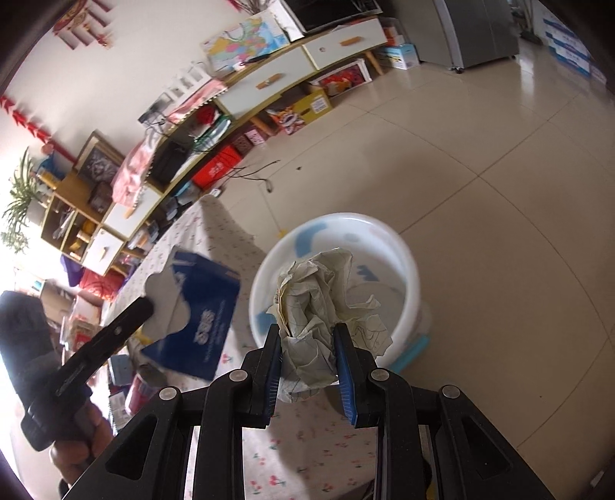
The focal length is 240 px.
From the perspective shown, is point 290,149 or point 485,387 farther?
point 290,149

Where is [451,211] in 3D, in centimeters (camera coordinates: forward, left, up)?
(52.5, -37.4, 15.5)

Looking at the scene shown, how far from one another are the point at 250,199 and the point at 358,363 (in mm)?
957

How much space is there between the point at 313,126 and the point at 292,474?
3.981 feet

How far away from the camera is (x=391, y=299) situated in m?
0.38

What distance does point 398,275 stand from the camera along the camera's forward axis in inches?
11.88

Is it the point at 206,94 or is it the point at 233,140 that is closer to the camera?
the point at 206,94

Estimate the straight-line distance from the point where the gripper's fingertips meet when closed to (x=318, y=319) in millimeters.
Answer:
26

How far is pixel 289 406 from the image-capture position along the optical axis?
0.769ft

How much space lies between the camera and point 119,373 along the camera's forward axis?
25.6 centimetres

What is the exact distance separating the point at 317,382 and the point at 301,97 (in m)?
1.33

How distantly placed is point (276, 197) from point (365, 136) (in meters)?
0.42

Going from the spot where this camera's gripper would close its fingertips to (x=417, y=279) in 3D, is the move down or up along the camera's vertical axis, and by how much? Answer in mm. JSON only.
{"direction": "up", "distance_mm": 29}

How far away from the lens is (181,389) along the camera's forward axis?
266 mm

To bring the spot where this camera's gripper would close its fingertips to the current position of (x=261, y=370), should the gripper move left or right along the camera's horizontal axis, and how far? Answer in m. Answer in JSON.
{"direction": "left", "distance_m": 0.019}

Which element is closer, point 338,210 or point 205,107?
point 338,210

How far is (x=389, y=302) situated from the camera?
0.38m

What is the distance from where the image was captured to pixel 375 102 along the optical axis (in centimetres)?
87.8

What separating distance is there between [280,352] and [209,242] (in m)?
0.33

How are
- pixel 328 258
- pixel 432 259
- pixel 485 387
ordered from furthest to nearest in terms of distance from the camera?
1. pixel 432 259
2. pixel 485 387
3. pixel 328 258

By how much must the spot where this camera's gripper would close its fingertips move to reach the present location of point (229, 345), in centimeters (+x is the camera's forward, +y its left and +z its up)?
(13.5, 9.7, -5.3)

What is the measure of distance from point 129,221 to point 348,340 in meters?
1.45

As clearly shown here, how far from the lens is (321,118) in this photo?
3.276ft

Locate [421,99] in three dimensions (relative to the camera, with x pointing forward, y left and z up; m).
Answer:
(0.757, -0.499, 0.758)

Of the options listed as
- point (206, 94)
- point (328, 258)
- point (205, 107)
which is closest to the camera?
point (328, 258)

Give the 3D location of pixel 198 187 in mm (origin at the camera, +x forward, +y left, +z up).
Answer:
(1180, 623, 471)

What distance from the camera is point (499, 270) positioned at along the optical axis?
0.41m
